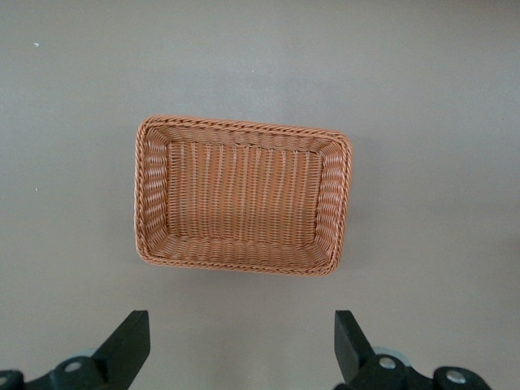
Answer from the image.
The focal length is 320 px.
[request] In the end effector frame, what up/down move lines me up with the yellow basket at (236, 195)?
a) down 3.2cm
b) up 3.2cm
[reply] b
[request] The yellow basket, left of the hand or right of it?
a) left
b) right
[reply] a
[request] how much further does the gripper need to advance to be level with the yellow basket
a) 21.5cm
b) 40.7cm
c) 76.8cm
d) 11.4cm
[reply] b
